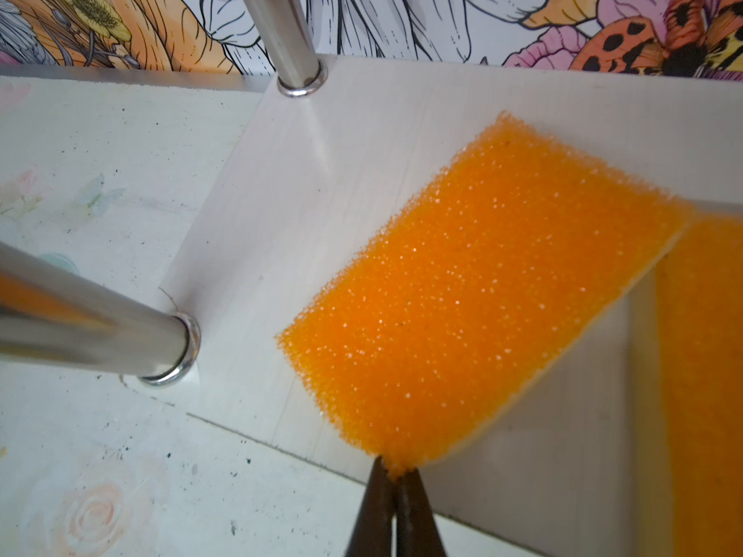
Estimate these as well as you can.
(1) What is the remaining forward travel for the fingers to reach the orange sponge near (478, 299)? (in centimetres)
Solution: 2.7 centimetres
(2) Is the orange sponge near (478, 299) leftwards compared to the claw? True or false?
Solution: false
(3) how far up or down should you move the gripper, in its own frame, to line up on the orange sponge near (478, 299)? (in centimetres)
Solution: 4.0 centimetres up
